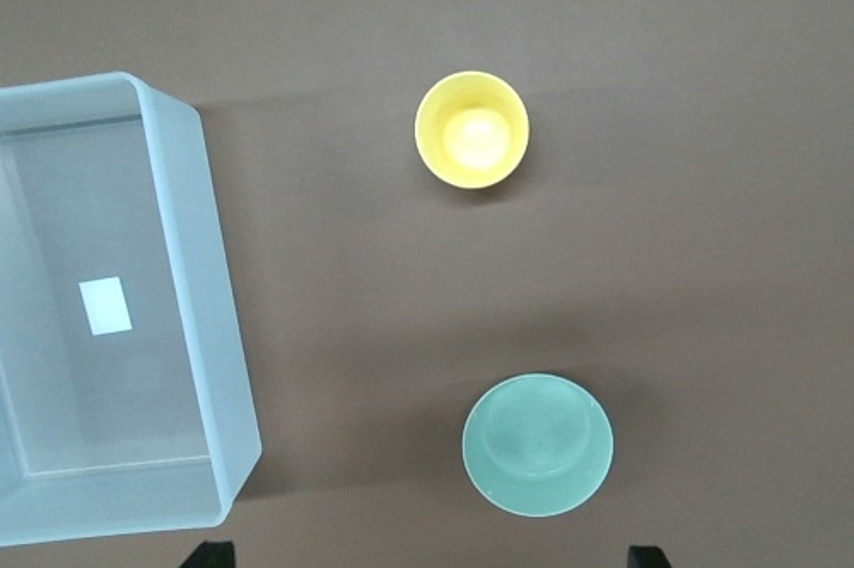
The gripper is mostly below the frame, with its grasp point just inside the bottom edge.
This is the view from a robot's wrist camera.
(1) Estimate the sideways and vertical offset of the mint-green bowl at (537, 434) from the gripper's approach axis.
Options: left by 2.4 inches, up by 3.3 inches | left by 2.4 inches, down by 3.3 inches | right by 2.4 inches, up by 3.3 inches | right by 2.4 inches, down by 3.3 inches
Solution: right by 2.4 inches, down by 3.3 inches
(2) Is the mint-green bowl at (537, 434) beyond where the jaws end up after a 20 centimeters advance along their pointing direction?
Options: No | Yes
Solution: Yes
